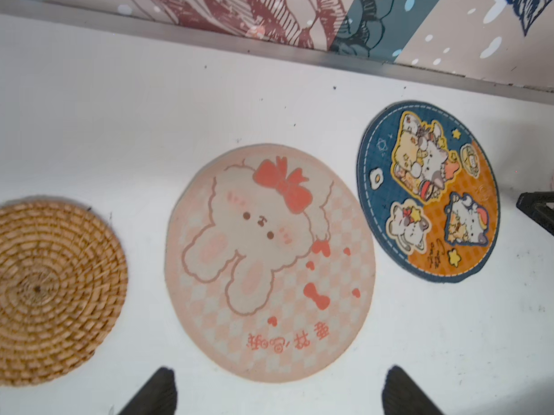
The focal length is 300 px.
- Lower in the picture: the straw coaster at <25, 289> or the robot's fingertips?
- The robot's fingertips
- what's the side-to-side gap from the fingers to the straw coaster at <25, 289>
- Left: 16cm
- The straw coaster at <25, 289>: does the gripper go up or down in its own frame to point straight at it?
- Down
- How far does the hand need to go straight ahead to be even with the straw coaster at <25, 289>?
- 9cm
